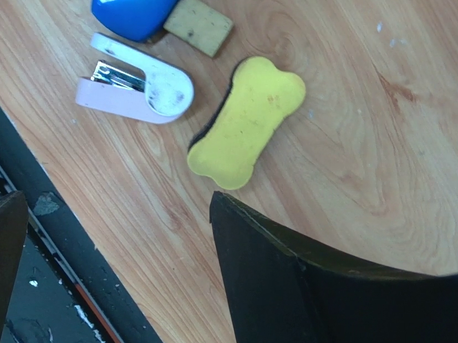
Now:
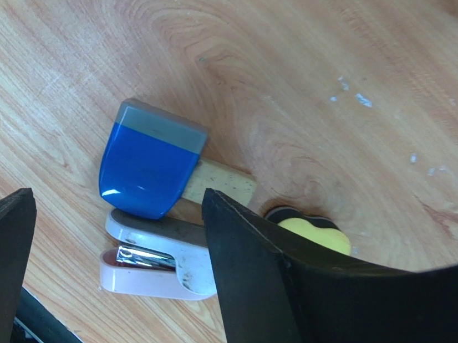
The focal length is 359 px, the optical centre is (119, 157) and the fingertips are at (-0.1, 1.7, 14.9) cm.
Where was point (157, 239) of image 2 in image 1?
[134, 52]
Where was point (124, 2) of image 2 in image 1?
out of view
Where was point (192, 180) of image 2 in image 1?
[176, 10]
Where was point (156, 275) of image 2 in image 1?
[127, 91]
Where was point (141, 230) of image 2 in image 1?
[121, 43]
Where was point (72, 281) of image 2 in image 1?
[50, 111]
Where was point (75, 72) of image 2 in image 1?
out of view
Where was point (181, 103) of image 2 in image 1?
out of view
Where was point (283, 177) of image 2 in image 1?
[259, 29]
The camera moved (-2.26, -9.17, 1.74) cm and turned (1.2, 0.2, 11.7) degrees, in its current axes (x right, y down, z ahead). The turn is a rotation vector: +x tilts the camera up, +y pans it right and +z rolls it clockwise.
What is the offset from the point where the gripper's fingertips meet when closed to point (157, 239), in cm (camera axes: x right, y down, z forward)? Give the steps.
Match in image 1: (134, 52)
Lens distortion: small
Corrected for the turn = (134, 52) rotated by (-1.2, -0.2, -11.7) degrees = (112, 59)
Shift in y = 59 − 239 = -180 px
Pixels from centre = 59 − 157 = -98 px
Depth = (focal length × move down − pixels from centre × move ahead) / shift = (359 × (-9.17) − (-98) × 1.74) / (-180) = (-3292.03 − (-170.52)) / (-180) = -3121.51 / (-180) = 17.3 cm
Right of the camera = (x − centre x) × depth / focal length = (157 − 119) × 17.3 / 359 = 1.8 cm
Down from the camera = (y − centre y) × depth / focal length = (239 − 157) × 17.3 / 359 = 4.0 cm
From the fingertips = (right, down, depth) − fingertips = (1.8, 4.0, 17.3) − (-0.1, 1.7, 14.9) = (1.9, 2.3, 2.4) cm
Between the fingers? no
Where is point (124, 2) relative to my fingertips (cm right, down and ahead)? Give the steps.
Match in image 1: out of view, so can't triangulate
Depth by eye ≈ 17.5 cm
Right of the camera = (x − centre x) × depth / focal length = (124 − 119) × 17.5 / 359 = 0.2 cm
Down from the camera = (y − centre y) × depth / focal length = (2 − 157) × 17.5 / 359 = -7.6 cm
From the fingertips = (right, down, depth) − fingertips = (0.2, -7.6, 17.5) − (-0.1, 1.7, 14.9) = (0.3, -9.3, 2.6) cm
Between the fingers? no
